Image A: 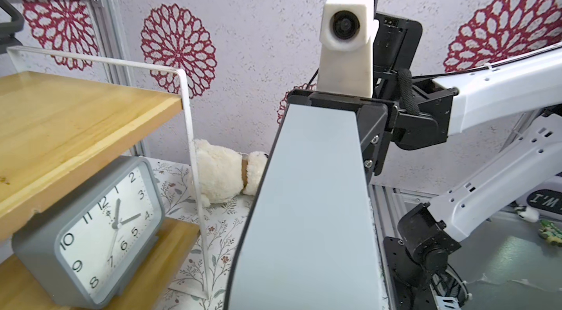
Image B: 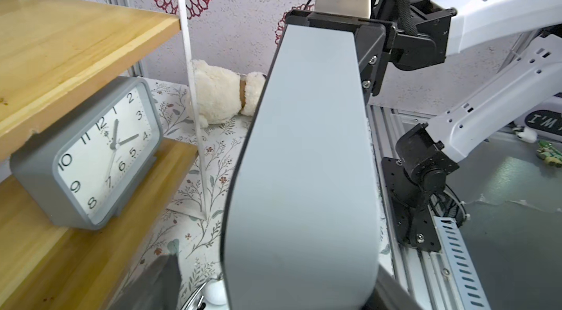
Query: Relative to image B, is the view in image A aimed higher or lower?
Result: higher
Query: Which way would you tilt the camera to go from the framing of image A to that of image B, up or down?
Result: down
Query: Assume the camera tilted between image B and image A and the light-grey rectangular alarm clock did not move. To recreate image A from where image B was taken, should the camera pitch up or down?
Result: up
